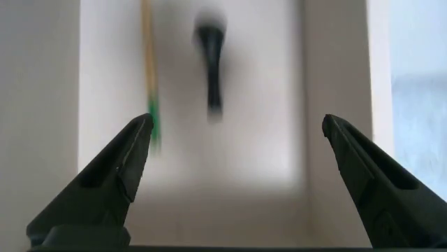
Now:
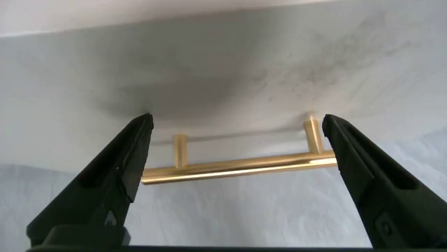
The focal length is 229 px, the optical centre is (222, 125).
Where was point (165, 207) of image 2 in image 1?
[136, 89]
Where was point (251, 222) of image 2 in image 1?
[194, 105]
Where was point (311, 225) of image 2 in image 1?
[233, 110]
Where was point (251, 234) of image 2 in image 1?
[193, 112]
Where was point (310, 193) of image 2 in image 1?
[237, 91]
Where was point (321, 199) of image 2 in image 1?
[243, 96]
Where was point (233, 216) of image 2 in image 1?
[183, 100]
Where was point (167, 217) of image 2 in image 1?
[138, 95]
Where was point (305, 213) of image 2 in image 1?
[231, 103]
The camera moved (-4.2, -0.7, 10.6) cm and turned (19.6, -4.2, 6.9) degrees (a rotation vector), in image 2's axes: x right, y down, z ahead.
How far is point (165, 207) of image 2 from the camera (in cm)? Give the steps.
Same point in image 1: (136, 89)
Lens distortion: small
Corrected for the turn = (136, 89) rotated by (-19.6, 4.2, -6.9) degrees = (155, 177)
Shift in y = 177 - 207 = -30 px
Pixels from centre = 177 - 125 = 52 px
Depth = (focal length * move down - pixels from centre * move ahead) / shift = (229 * (-0.7) - 52 * 10.6) / (-30) = (-160.3 - 551.2) / (-30) = -711.5 / (-30) = 23.7 cm
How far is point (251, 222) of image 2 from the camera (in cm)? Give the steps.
Same point in image 1: (194, 105)
Lens distortion: small
Corrected for the turn = (194, 105) rotated by (-19.6, 4.2, -6.9) degrees = (213, 187)
Shift in x = 213 - 251 = -38 px
Pixels from centre = 213 - 222 = -9 px
Depth = (focal length * move right - pixels from centre * move ahead) / shift = (229 * (-4.2) - (-9) * 10.6) / (-38) = (-961.8 - (-95.4)) / (-38) = -866.4 / (-38) = 22.8 cm
